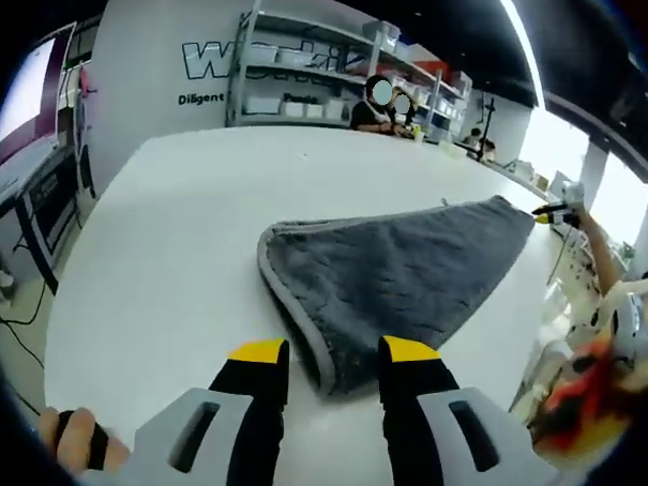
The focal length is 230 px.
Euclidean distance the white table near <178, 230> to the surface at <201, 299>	11.4cm
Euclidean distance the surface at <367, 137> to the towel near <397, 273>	107.5cm
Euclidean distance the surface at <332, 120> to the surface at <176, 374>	279.6cm
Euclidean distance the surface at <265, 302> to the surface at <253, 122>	263.7cm
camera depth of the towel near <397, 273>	19.8cm
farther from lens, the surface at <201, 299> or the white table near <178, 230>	The white table near <178, 230>
